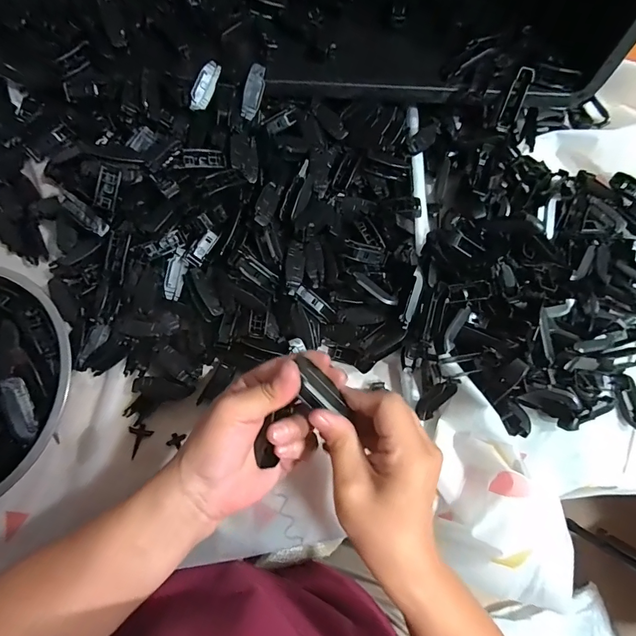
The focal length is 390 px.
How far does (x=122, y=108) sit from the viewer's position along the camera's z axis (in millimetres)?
369

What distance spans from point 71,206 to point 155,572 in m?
0.313

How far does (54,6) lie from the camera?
1.236 ft

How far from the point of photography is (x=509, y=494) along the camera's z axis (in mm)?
316

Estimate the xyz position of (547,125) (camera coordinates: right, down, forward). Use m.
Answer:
(0.269, -0.225, 0.454)

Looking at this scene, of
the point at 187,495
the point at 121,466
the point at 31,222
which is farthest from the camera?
the point at 31,222

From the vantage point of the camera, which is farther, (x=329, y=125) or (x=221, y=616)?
(x=329, y=125)

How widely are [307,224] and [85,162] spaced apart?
0.677 feet

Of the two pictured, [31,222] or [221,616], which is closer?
[221,616]

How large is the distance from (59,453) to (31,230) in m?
0.222

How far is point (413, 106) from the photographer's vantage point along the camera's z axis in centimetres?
43.7

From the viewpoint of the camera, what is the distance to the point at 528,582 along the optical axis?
13.55 inches

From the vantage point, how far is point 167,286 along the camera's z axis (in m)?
0.361

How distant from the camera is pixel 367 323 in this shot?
0.364 metres

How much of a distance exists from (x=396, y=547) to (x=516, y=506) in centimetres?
15.7

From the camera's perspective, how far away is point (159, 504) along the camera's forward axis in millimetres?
243

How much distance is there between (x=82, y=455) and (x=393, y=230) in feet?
1.175

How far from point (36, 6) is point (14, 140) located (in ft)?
0.418

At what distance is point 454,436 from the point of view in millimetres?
356

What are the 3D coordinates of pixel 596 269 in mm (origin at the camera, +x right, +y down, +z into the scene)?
(275, -48, 382)

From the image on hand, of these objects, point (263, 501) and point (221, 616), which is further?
point (263, 501)

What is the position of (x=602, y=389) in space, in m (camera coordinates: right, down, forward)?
(0.262, 0.066, 0.358)

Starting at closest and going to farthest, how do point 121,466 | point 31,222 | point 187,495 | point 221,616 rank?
point 187,495, point 221,616, point 121,466, point 31,222
